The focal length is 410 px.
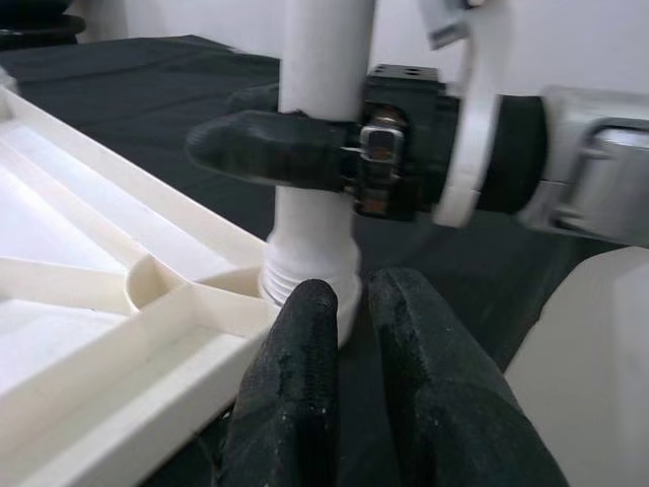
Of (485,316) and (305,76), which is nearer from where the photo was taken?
(305,76)

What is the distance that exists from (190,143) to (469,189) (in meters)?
0.12

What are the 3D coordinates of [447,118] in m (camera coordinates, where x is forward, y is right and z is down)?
(0.157, 0.044, -0.048)

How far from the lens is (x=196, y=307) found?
24.0 cm

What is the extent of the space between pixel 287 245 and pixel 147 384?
0.10 meters

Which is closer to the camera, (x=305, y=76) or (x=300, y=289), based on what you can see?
(x=300, y=289)

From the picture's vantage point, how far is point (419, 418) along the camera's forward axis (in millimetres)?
60

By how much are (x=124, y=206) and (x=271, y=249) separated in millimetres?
181

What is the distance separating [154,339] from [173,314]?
1.7 centimetres

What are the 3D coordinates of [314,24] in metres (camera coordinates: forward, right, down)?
(0.151, -0.006, -0.081)

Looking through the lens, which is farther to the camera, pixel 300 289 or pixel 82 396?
pixel 82 396

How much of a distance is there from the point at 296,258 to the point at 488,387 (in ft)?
0.53

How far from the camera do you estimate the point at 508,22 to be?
140 mm

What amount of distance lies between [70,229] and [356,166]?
273mm

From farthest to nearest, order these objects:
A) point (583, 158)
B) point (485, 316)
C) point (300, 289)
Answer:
point (485, 316) → point (583, 158) → point (300, 289)

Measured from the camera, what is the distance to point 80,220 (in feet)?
1.08

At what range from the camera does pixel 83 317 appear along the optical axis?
26.1 centimetres

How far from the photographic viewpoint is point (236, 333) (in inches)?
9.24

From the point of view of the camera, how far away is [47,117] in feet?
1.42

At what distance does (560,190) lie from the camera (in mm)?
163

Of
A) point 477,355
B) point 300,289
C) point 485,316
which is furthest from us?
point 485,316

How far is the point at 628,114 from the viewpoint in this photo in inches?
5.84

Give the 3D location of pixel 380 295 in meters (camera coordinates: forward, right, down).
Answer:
(0.090, 0.011, 0.011)
